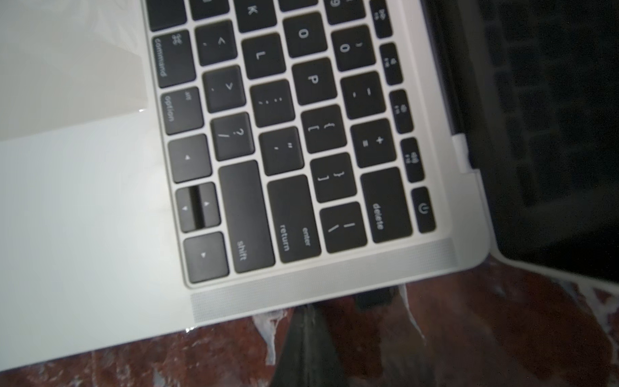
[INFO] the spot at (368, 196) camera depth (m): 0.091
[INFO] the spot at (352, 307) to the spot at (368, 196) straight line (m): 0.046
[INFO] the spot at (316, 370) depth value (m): 0.064
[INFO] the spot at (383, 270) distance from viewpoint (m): 0.090
